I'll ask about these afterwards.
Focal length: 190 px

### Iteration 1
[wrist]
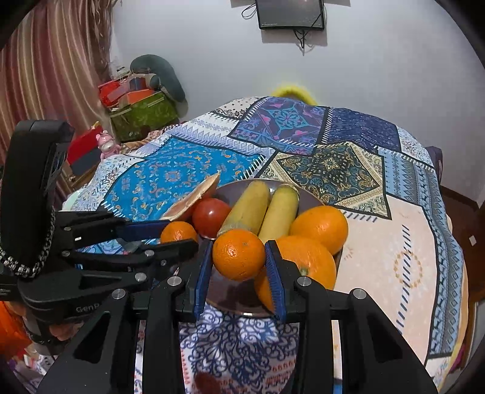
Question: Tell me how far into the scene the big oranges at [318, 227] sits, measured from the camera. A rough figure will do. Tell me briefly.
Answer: Estimated at 16 centimetres.

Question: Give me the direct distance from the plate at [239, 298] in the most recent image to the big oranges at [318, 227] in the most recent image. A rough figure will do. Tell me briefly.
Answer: Around 10 centimetres.

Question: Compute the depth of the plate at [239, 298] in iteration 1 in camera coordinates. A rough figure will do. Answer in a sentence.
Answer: That's 17 centimetres.


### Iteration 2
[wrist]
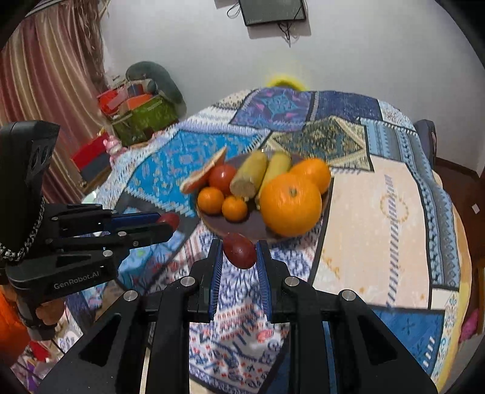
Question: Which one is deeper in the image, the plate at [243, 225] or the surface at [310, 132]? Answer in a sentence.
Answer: It's the surface at [310, 132].

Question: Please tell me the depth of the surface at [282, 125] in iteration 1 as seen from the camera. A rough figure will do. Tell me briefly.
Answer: About 43 centimetres from the camera.

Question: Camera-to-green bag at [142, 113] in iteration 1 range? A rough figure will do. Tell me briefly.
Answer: Approximately 118 centimetres.

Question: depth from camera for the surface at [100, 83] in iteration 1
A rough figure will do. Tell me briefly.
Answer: 118 centimetres, roughly.

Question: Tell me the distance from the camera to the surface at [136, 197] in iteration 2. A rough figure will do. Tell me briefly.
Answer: Approximately 34 centimetres.

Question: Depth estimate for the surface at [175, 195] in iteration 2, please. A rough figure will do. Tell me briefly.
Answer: About 32 centimetres from the camera.

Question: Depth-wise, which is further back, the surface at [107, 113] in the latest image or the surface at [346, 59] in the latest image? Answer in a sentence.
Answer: I'd go with the surface at [107, 113] in the latest image.

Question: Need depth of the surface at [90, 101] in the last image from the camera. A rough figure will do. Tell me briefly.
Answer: Around 112 centimetres.

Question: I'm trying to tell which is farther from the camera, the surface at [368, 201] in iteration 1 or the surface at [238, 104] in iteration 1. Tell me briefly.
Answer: The surface at [238, 104] in iteration 1, by depth.

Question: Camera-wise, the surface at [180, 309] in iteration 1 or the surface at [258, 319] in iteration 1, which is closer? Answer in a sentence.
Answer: It's the surface at [180, 309] in iteration 1.

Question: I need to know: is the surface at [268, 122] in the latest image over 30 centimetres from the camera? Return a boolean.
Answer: true

